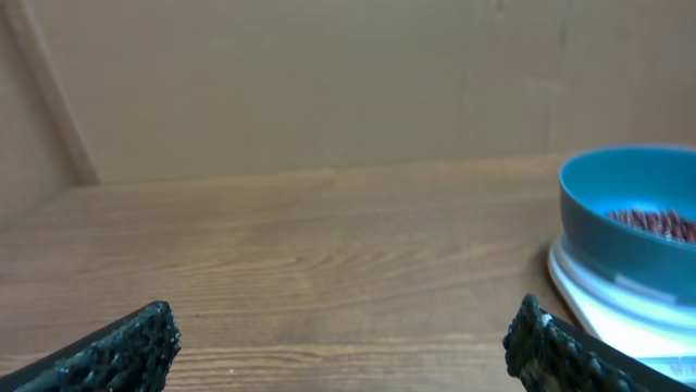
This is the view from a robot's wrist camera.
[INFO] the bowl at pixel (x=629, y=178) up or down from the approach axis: Down
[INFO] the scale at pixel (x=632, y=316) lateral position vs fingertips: Right 21.8 cm
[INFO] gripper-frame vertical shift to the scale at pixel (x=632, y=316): Down 12.8 cm
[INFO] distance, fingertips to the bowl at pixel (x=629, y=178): 38.3 cm
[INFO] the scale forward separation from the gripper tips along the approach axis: 13.0 cm
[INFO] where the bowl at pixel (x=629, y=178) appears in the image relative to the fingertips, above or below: Above
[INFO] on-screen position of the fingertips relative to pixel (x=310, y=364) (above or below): Above
